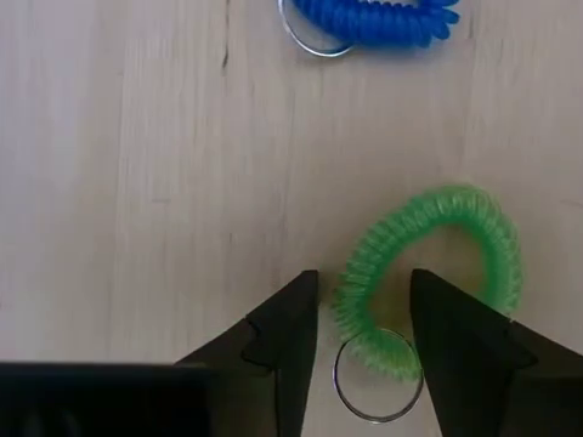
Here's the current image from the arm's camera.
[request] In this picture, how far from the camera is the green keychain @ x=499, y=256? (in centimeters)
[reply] 9.8
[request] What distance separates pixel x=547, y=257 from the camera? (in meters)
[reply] 0.099
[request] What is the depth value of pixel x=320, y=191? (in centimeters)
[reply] 10.5
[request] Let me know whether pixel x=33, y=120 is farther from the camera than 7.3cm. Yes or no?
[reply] Yes.
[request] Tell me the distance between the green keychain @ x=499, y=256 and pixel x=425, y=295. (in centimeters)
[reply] 2.6
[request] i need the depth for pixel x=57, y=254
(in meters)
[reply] 0.115
